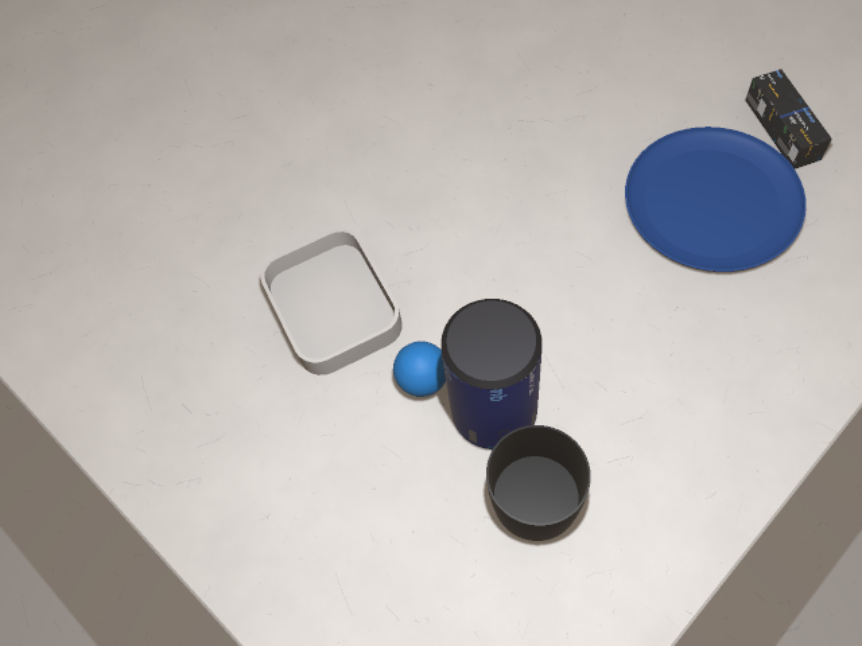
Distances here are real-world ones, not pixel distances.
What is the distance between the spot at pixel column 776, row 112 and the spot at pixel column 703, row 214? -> about 11.1cm
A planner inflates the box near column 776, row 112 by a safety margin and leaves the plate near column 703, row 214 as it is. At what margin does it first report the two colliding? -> about 0.5cm
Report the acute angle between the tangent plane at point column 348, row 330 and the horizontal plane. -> about 0 deg
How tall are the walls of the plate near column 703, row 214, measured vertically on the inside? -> about 0.9cm
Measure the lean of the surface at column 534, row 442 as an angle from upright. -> about 4 deg
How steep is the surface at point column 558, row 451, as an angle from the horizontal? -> about 86 deg
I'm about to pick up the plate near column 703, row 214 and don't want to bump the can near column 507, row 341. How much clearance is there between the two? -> about 15.7cm
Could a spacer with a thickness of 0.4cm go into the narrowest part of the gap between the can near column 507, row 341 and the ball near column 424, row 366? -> yes
